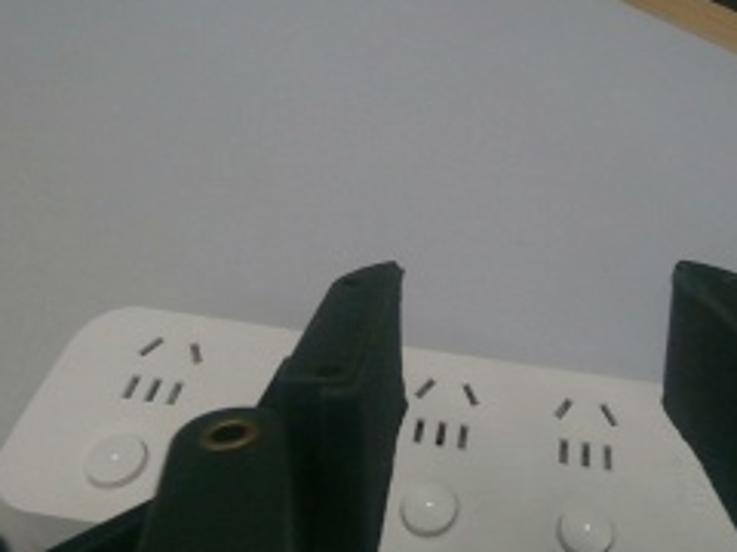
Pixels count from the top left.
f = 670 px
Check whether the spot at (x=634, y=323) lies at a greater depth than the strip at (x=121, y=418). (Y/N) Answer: Y.
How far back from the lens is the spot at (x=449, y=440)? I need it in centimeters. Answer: Approx. 18.9cm.
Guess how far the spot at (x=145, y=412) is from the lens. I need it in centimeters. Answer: Approx. 19.8cm.
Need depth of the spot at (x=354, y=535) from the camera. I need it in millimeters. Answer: Approx. 77mm.
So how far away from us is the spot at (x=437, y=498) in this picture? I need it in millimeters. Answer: Approx. 177mm.
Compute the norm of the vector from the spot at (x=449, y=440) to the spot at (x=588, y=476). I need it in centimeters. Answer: Approx. 4.0cm.
